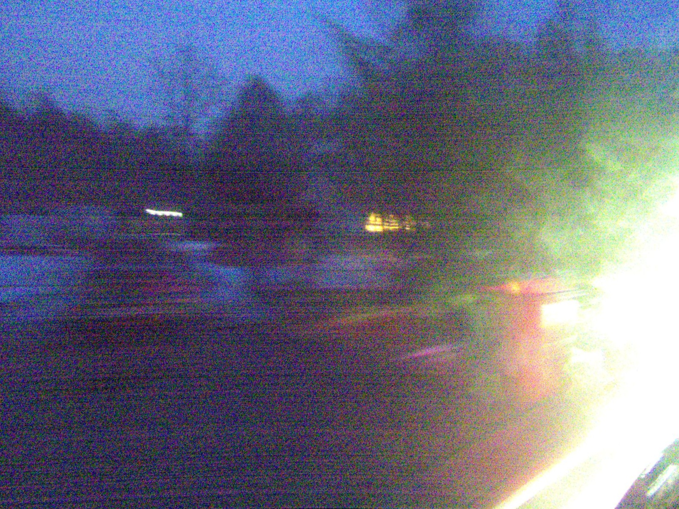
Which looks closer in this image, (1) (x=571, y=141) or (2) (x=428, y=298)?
(2) (x=428, y=298)

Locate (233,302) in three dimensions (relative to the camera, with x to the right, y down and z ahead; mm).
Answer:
(-2217, 956, 8742)

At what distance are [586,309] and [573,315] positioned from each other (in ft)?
2.45

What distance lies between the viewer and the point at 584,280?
12.6 metres

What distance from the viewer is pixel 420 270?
791 cm

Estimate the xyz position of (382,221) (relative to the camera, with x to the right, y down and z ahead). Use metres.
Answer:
(0.74, -0.55, 7.32)

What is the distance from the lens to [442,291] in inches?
340

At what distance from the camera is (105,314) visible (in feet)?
17.2

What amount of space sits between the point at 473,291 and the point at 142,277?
655 cm

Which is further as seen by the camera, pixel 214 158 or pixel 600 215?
pixel 214 158

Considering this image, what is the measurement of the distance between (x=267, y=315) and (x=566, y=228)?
9.25 m

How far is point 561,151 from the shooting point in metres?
12.7

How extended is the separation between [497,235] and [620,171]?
5.24 meters

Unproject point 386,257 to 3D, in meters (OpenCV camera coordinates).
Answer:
(0.82, 0.05, 7.34)

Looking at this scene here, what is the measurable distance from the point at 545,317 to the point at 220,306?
19.4 ft

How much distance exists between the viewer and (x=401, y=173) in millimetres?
7594

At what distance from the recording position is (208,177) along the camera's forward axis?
67.1ft

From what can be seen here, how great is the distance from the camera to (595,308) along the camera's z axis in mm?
8063

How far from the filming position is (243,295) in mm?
9623

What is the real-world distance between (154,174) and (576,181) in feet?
167

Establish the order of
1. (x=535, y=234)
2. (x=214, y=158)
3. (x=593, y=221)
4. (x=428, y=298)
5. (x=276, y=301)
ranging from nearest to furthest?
1. (x=276, y=301)
2. (x=428, y=298)
3. (x=535, y=234)
4. (x=593, y=221)
5. (x=214, y=158)

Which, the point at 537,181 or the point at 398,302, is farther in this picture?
the point at 537,181

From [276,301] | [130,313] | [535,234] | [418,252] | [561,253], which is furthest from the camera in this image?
[561,253]
